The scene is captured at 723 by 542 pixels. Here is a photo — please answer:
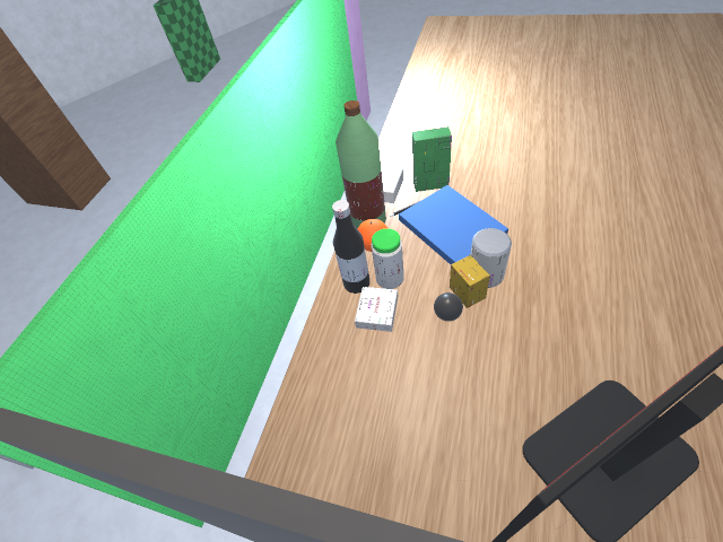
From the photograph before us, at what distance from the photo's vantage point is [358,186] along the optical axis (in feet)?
3.05

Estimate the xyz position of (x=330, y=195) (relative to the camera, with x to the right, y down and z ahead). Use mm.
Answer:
(-141, -341, 1955)

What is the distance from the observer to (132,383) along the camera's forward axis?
3.046 ft

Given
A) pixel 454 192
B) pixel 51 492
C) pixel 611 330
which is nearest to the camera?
pixel 611 330

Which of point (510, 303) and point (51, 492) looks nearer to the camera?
point (510, 303)

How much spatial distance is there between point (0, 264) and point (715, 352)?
2.69m

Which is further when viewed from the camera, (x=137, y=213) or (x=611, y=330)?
(x=137, y=213)

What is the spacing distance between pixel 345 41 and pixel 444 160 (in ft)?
3.72

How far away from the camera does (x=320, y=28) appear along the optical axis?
1601 millimetres

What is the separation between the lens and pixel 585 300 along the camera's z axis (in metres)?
0.86

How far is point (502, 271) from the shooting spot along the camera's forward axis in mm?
865

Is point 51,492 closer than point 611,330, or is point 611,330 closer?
point 611,330

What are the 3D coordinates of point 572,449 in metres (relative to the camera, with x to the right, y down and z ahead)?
(0.334, 0.284, 0.684)

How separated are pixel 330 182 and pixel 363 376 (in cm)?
127.5

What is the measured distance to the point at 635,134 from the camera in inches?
45.12

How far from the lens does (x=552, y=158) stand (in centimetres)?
112.6

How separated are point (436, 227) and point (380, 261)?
211 millimetres

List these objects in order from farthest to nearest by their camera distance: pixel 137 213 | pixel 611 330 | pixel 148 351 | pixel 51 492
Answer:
pixel 51 492, pixel 148 351, pixel 137 213, pixel 611 330

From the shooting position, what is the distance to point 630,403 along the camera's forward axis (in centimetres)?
71.7

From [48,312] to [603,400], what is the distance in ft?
3.10

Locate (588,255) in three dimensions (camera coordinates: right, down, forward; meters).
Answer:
(0.485, -0.033, 0.923)

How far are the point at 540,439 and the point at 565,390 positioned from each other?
10.8cm

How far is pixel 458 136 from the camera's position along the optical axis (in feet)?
4.04
